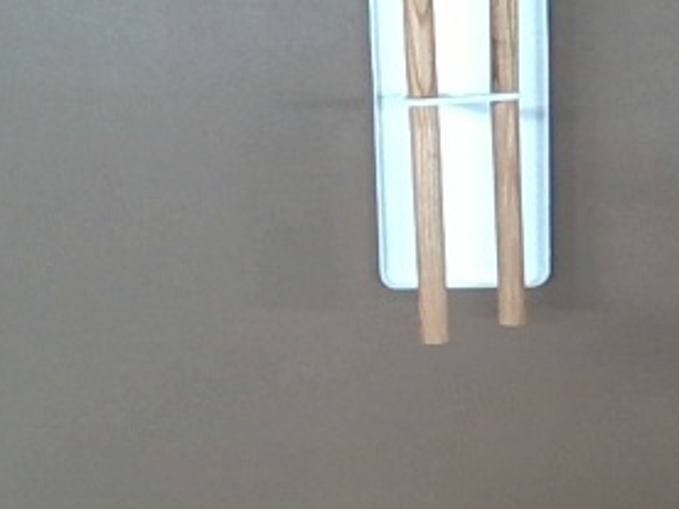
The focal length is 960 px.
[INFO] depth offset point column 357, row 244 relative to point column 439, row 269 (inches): 5.4
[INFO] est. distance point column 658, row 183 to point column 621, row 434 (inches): 6.5
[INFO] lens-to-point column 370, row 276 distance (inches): 24.0
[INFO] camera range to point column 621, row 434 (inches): 23.8
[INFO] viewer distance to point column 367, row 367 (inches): 24.5
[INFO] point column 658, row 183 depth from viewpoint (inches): 22.5
